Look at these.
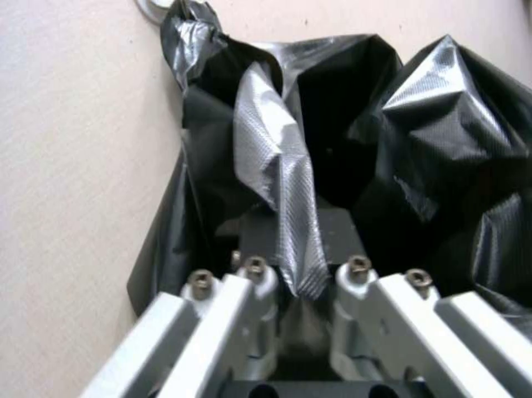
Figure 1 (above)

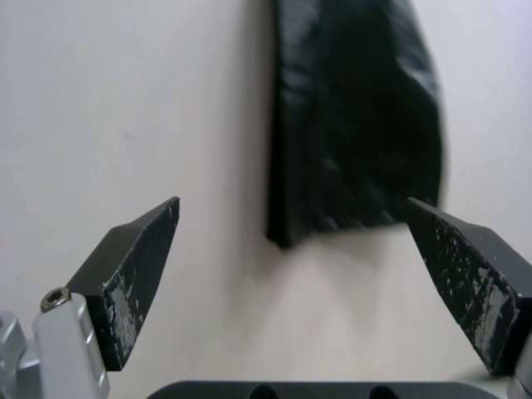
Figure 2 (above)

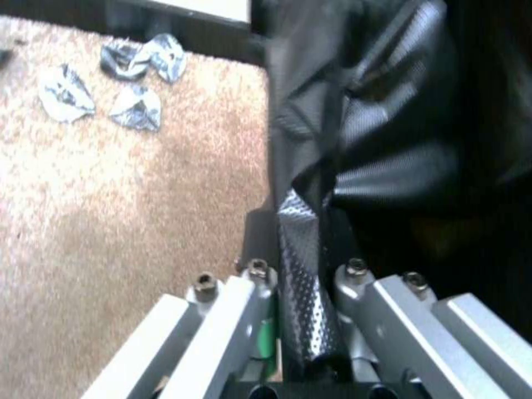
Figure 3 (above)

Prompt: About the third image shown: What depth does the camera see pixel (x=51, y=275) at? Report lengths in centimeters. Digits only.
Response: 27.1

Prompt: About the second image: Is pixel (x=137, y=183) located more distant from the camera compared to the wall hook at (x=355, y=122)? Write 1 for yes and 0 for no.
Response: 0

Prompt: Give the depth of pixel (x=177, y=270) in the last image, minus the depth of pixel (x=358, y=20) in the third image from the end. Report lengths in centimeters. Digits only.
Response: -8.8

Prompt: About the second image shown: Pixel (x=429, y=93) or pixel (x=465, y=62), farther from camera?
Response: pixel (x=465, y=62)

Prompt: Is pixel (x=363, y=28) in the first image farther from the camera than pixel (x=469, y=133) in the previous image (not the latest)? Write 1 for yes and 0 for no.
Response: 0

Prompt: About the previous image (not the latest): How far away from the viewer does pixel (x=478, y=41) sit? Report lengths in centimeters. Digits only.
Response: 55.5

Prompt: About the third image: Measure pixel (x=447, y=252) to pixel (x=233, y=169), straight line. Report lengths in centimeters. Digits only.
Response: 26.9

